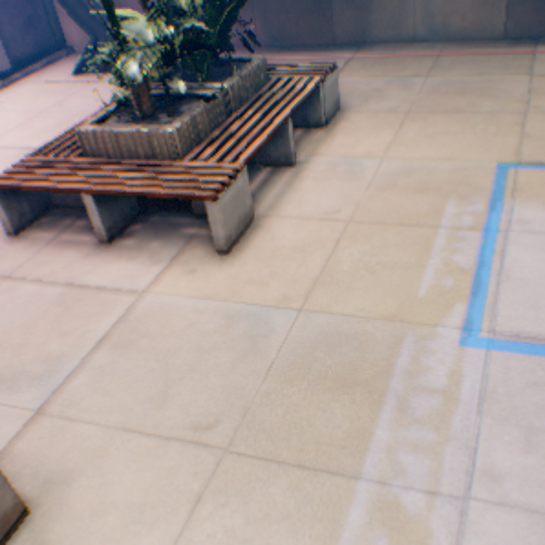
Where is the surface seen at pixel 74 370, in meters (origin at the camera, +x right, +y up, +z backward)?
(-1.53, -0.79, -4.53)

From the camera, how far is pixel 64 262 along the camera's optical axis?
6.00 metres

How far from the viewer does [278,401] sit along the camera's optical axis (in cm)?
393

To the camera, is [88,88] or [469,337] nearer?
[469,337]

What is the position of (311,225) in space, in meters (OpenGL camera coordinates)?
(0.40, 0.42, -5.96)

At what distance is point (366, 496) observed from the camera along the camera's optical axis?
3.18 m

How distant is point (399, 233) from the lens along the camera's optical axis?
5.61 m

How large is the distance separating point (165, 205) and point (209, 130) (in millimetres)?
929

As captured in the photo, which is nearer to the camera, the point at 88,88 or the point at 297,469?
the point at 297,469

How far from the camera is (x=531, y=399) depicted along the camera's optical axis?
143 inches

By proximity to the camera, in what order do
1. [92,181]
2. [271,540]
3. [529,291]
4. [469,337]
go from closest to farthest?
[271,540], [469,337], [529,291], [92,181]

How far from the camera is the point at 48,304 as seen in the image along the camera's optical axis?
5382 millimetres

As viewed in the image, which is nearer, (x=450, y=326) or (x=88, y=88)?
(x=450, y=326)

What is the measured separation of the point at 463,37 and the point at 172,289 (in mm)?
8035

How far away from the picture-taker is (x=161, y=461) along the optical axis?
11.9 feet

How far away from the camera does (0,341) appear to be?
5.00m

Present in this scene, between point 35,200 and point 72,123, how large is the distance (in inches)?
129

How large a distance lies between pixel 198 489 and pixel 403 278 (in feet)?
8.32

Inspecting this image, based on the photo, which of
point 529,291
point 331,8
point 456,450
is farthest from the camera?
point 331,8

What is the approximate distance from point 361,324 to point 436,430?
3.94 ft

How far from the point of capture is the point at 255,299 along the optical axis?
5013 millimetres

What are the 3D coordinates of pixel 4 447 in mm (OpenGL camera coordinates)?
(-1816, -1210, -3928)

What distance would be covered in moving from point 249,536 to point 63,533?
111 cm
